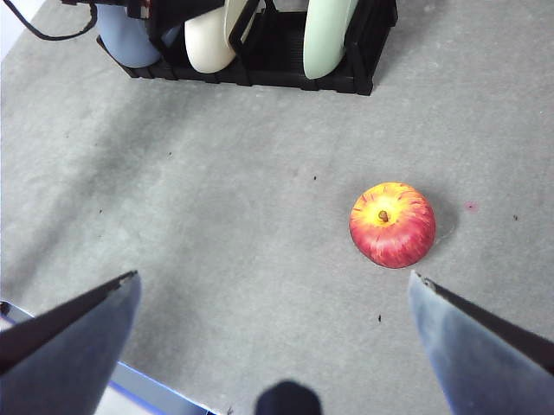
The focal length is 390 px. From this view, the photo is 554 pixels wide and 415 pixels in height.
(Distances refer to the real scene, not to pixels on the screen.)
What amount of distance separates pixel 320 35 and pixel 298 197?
0.544 feet

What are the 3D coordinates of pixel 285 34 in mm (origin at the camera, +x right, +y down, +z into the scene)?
(2, -237, 538)

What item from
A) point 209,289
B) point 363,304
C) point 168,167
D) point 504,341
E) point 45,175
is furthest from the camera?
point 45,175

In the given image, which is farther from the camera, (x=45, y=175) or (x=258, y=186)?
(x=45, y=175)

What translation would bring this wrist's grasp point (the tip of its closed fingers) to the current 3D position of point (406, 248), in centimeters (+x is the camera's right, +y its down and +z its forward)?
(9.8, 0.8, 18.0)

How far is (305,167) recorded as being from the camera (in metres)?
0.445

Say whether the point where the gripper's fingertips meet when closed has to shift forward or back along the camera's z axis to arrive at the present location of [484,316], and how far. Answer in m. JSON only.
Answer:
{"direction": "back", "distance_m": 0.033}

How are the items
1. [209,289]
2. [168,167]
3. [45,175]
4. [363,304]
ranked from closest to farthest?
[363,304] → [209,289] → [168,167] → [45,175]

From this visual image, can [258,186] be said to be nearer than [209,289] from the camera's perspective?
No

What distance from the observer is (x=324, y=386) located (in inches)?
13.57

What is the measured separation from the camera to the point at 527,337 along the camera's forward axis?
0.090 metres

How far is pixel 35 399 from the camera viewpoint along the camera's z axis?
76 millimetres

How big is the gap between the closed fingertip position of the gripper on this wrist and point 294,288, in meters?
0.263

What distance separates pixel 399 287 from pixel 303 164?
17.4 cm

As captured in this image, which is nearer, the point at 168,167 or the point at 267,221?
the point at 267,221

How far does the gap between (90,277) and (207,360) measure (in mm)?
203

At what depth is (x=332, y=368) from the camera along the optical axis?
348 millimetres

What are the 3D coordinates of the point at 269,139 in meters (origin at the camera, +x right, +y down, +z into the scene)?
(-0.018, -0.083, 0.482)

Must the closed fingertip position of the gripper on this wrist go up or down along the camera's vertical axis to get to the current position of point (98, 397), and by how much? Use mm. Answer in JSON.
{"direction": "down", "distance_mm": 22}

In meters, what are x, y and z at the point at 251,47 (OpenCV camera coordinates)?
(-0.042, -0.207, 0.511)

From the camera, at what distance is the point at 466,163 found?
0.381 metres

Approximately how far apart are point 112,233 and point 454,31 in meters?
0.482

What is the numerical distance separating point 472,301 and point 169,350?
0.299 metres

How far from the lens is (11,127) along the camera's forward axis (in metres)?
0.703

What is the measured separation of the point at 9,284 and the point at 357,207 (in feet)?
1.612

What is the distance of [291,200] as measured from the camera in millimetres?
434

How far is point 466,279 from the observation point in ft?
1.113
